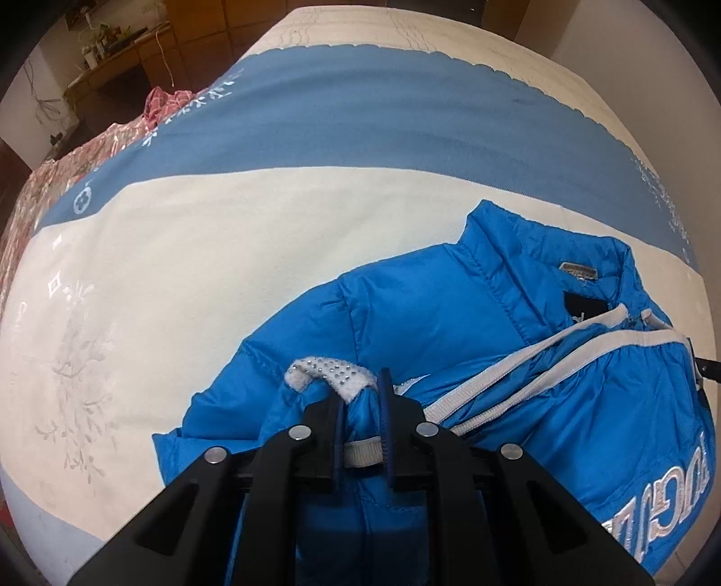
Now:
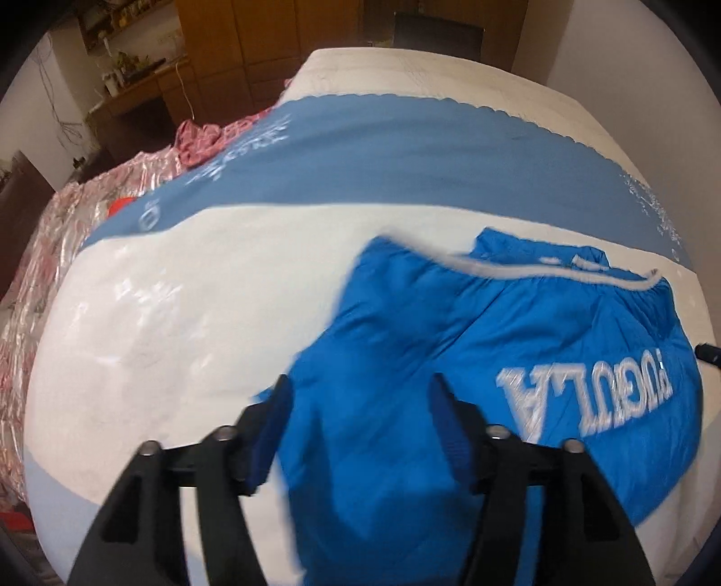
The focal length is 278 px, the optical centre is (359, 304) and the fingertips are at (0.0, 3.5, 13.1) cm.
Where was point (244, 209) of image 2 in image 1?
[168, 182]
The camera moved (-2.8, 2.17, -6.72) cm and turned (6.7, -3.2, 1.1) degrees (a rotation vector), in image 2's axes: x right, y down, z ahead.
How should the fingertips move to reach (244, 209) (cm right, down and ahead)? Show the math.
Match in image 1: (168, 182)
Lens distortion: too large to triangulate
Depth ≈ 26.0 cm
Right of the camera ≈ -11.9 cm
Down from the camera ≈ -9.9 cm
From the fingertips = (right, down, depth) - fingertips = (-11.9, -9.9, 26.0) - (0.0, 3.5, 13.1) = (-11.9, -13.4, 12.9) cm
Would the fingertips close on that exact spot? no
